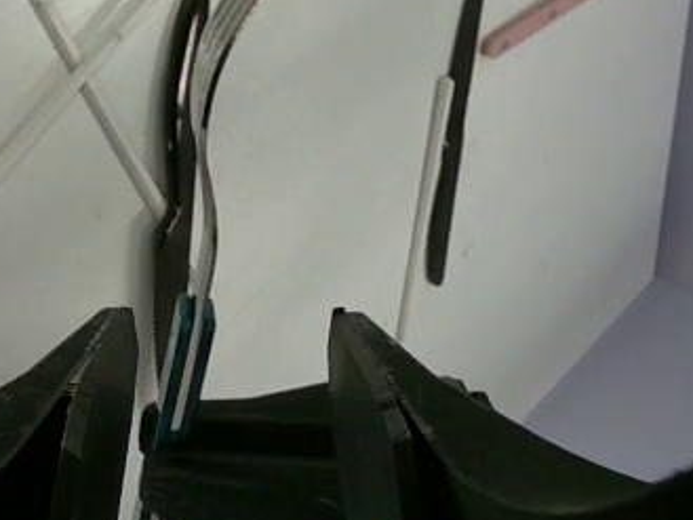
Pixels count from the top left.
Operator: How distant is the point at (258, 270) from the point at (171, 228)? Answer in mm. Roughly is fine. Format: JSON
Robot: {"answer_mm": 79}
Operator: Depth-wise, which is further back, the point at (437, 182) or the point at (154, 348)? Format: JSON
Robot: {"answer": "point at (437, 182)"}
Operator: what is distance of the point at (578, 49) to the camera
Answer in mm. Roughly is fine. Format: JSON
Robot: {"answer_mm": 579}
